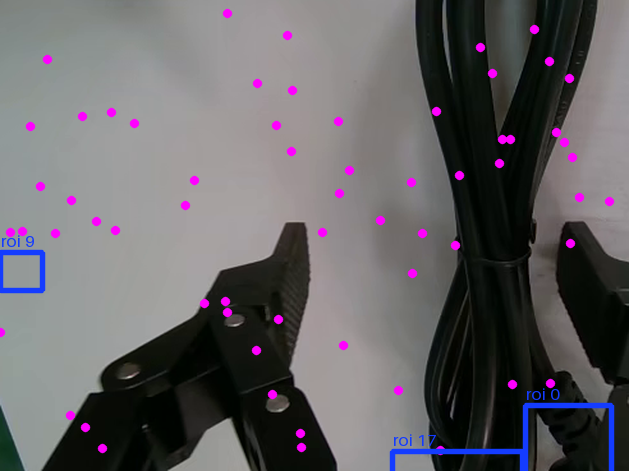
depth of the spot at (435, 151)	0.158 m.
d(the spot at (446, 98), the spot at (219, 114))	0.091 m.
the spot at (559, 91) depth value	0.122 m.
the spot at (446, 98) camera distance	0.130 m.
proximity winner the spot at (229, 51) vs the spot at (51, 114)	The spot at (229, 51).
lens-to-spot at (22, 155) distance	0.260 m.
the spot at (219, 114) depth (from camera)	0.195 m.
